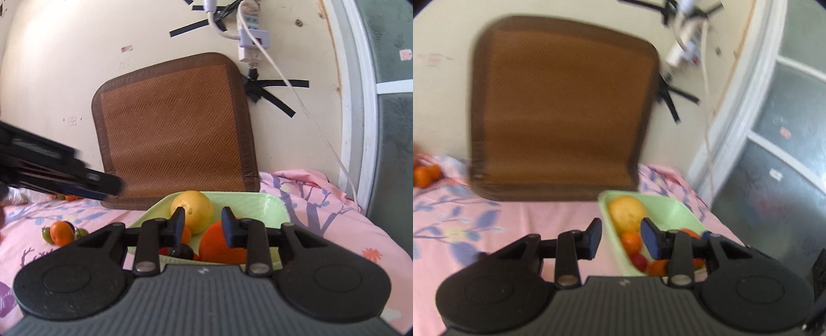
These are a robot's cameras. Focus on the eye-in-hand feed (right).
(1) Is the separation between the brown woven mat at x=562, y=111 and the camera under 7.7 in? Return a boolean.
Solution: False
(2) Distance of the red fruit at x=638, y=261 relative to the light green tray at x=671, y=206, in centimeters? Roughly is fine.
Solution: Measured in 3D, the distance from the light green tray at x=671, y=206 to the red fruit at x=638, y=261 is 16 cm.
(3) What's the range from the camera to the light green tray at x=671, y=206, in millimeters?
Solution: From where the picture was taken, the light green tray at x=671, y=206 is about 357 mm away.
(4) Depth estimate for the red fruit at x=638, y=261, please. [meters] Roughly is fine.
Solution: Measured from the camera, the red fruit at x=638, y=261 is 0.23 m away.
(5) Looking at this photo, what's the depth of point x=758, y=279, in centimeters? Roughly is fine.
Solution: Point x=758, y=279 appears at a camera distance of 5 cm.
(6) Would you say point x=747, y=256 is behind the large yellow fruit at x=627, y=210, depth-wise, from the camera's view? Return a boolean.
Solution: False
